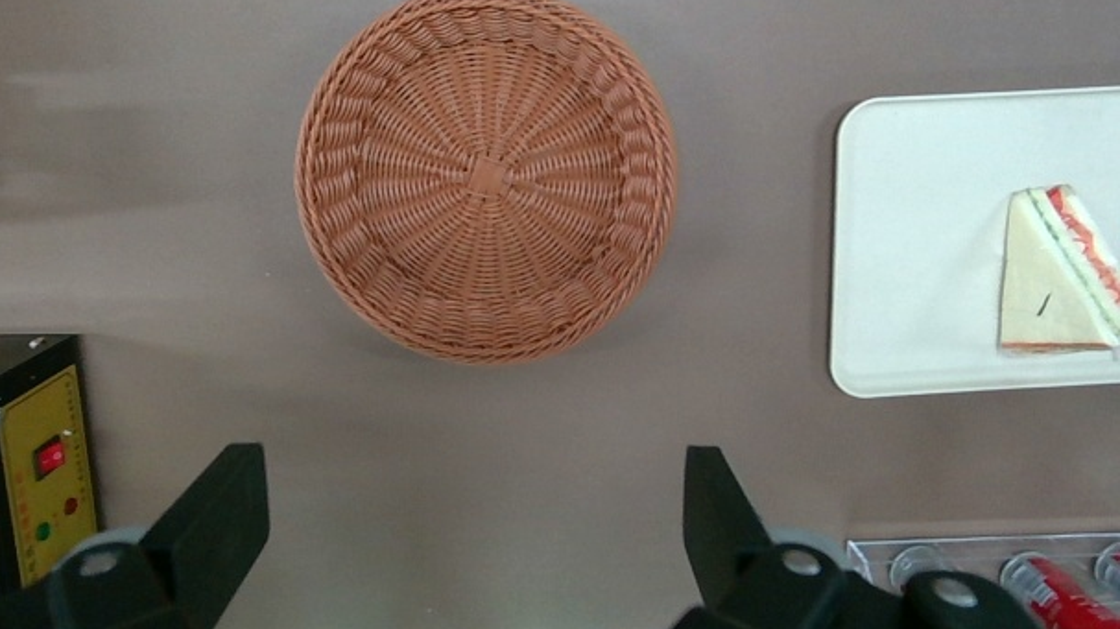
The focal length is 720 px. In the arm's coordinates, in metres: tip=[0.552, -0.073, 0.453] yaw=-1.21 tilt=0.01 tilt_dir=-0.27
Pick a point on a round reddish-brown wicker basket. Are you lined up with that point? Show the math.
Round reddish-brown wicker basket: pixel (486, 163)
Where the gripper would land: (512, 209)
Offset right in the picture ≈ -0.021 m
Offset up in the picture ≈ 0.039 m
Picture right, in the arm's axes = (cos(yaw), sin(yaw)) = (cos(-1.21), sin(-1.21)) = (0.353, -0.936)
Picture up, in the arm's axes = (-sin(yaw), cos(yaw)) = (0.936, 0.353)
Move = offset right * picture right + offset up * picture up = -0.021 * (0.353, -0.936) + 0.039 * (0.936, 0.353) = (0.029, 0.033) m
Target = tip + move = (0.552, -0.073) + (0.029, 0.033) = (0.581, -0.040) m
Length of the move = sqrt(0.029^2 + 0.033^2) = 0.044 m
Lined up (within 0.02 m)? 0.044 >= 0.02, so no
